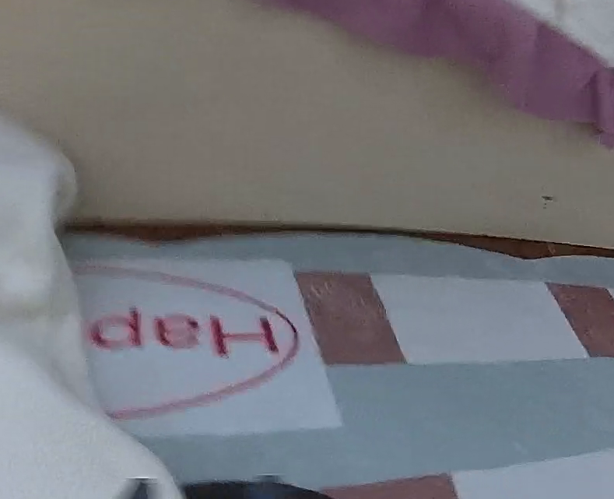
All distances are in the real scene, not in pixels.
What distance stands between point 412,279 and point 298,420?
0.416ft

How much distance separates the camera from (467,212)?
0.374 m

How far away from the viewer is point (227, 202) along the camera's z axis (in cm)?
32.2

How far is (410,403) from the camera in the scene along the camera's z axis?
25.5 cm

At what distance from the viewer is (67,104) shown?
0.257 m

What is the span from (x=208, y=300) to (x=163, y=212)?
66 millimetres

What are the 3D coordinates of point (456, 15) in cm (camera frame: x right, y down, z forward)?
(7.8, -12.0, 27.1)

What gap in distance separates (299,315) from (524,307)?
0.485ft

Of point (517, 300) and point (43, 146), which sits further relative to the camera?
point (517, 300)

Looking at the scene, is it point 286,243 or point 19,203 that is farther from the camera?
point 286,243

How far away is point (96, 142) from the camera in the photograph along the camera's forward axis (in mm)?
275

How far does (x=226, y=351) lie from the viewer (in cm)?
25.5

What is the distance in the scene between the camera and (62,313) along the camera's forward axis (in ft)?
0.757

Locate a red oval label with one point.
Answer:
(195, 336)

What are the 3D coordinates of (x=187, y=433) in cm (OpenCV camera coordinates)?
(-4.6, 7.2, 21.5)

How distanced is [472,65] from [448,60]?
0.047ft

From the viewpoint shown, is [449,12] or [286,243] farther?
[286,243]

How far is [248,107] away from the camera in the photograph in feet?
0.945

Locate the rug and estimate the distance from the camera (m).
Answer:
[522, 383], 0.284 m
